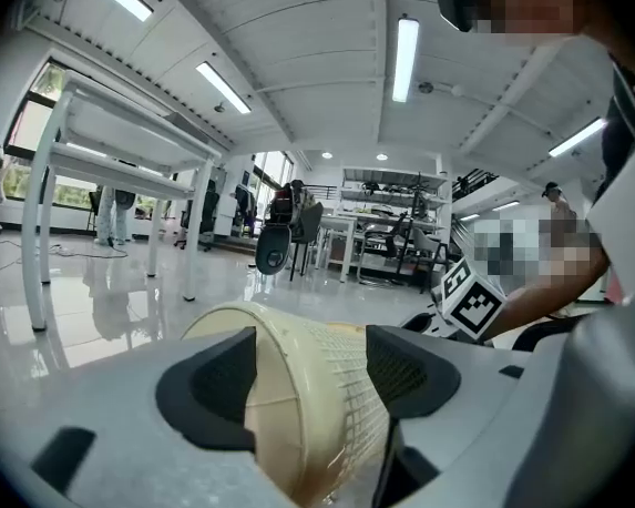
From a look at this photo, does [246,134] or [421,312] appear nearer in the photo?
[421,312]

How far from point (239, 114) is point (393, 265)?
444.9 cm

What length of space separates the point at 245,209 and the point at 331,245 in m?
3.190

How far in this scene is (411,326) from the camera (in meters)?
0.268

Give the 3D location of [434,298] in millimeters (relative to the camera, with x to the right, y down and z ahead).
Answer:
(187, 73, 235)

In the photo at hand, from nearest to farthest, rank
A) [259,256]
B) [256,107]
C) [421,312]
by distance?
[421,312], [259,256], [256,107]

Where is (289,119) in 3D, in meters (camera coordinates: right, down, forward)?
(-0.567, -2.856, 2.903)

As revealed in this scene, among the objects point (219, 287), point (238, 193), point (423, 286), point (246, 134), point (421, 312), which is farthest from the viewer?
point (238, 193)

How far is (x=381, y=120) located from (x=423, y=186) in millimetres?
1526

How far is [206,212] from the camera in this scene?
2495mm

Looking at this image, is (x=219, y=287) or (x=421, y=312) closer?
(x=421, y=312)

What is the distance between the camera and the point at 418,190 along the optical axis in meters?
2.362

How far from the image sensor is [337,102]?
2315 mm

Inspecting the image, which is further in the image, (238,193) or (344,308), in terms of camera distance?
(238,193)

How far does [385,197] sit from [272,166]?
403.9cm

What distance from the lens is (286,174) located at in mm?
5498

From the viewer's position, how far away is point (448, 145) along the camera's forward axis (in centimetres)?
271.7

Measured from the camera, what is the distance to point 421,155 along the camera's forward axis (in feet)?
9.938

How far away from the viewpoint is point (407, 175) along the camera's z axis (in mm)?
2623

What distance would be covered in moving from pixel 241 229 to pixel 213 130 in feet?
9.557

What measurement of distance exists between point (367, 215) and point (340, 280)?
4.339 feet

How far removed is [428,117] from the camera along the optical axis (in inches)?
84.58

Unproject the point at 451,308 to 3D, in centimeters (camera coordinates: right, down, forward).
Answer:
(16.6, 7.0, 17.4)
